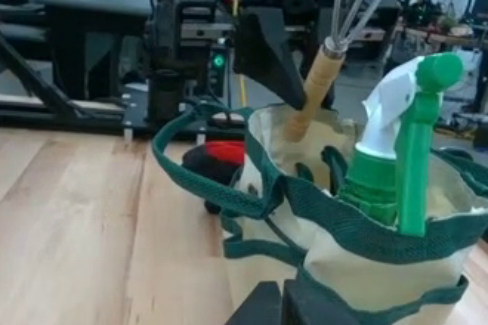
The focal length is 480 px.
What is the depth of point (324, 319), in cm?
8.2
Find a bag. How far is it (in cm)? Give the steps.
Position in the image: (302, 237)
Edges: (161, 166), (461, 271)
Size in pixels = √((461 - 161)² + (271 - 166)²) = 318 px
True size ≈ 17.2 cm
Depth = focal length × true size / size in pixels = 480 × 17.2 / 318 = 26.0 cm
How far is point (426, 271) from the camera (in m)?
0.222
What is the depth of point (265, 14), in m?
0.352
